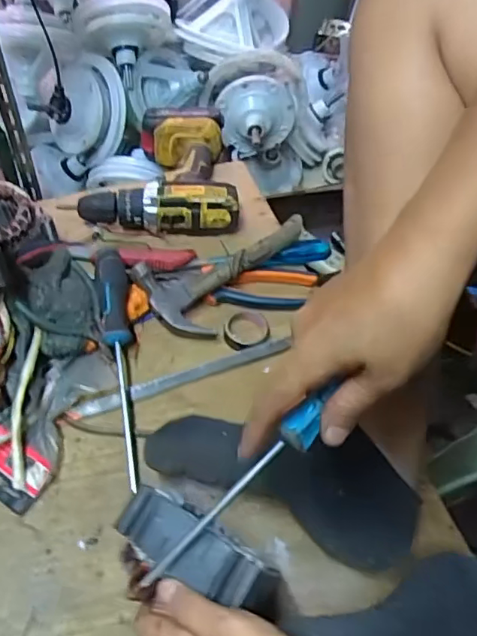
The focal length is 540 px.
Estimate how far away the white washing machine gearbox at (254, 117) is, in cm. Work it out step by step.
Edges: (254, 74), (254, 157)
True size ≈ 12.7 cm
Size in the image = 157 - 74 = 83 px
Distance from the camera = focal length * true size / size in the image = 540 * 12.7 / 83 = 82.6 cm
